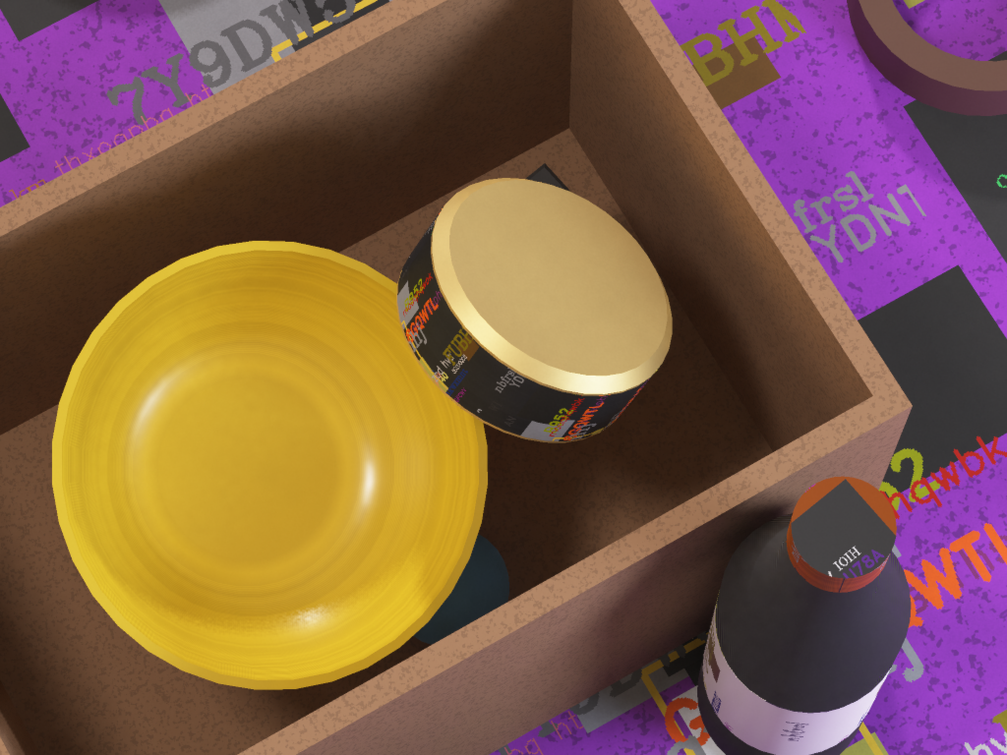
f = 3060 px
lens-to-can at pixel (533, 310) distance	94.8 cm.
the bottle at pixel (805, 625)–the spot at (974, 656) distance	19.2 cm.
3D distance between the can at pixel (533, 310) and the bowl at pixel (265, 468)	11.0 cm.
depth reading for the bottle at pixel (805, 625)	91.8 cm.
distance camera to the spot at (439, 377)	95.2 cm.
